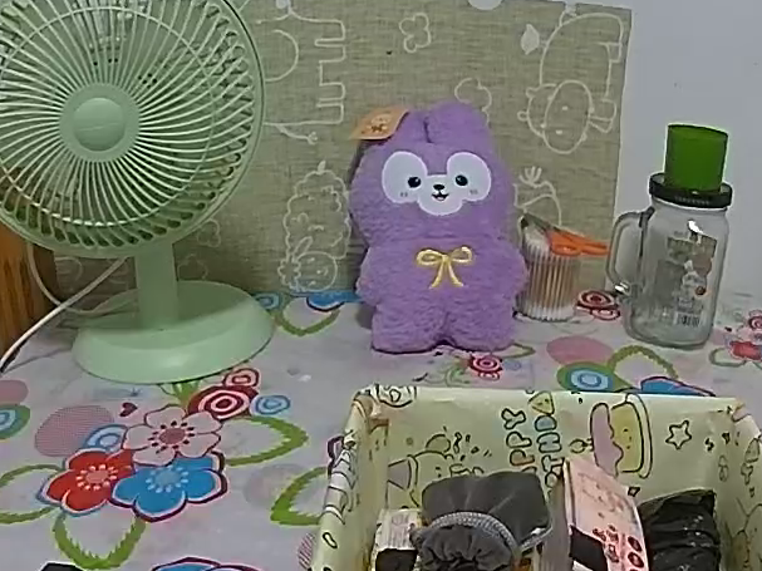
The purple plush toy seen at (428, 196) measures 125 mm across.
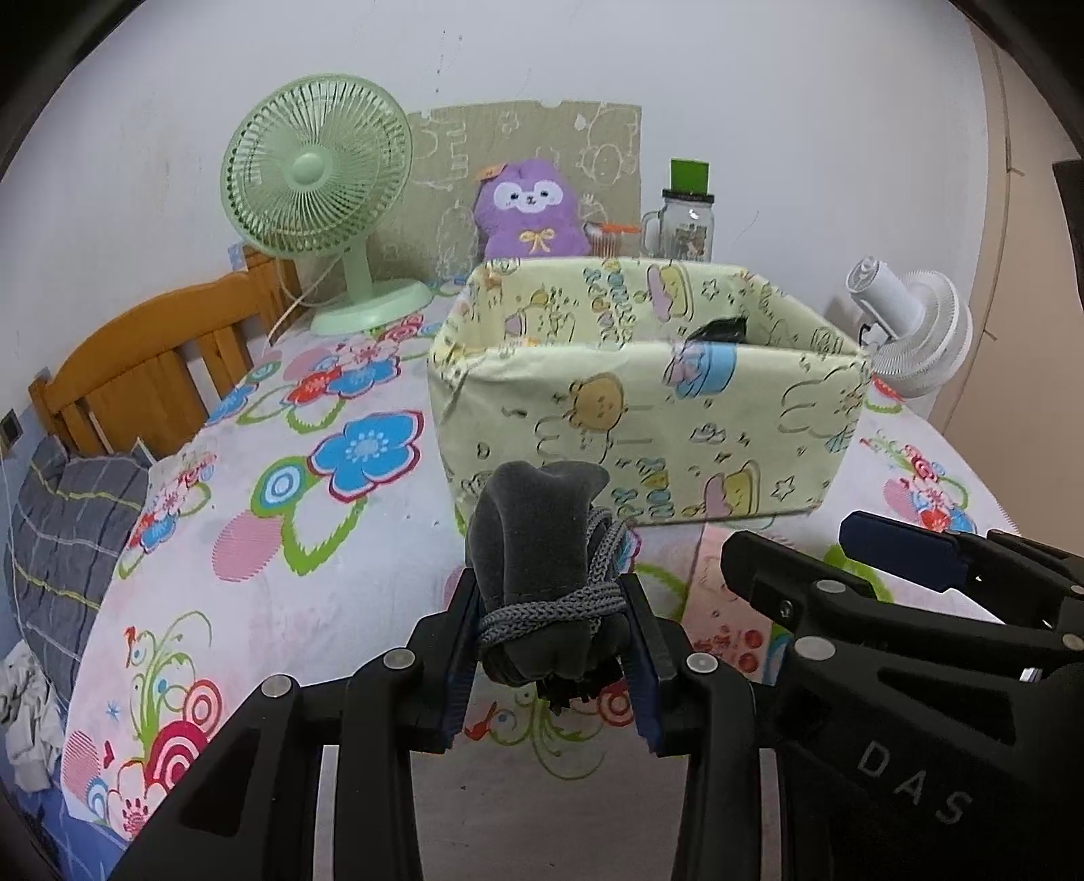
The soft grey cloth pouch seen at (532, 551) measures 32 mm across.
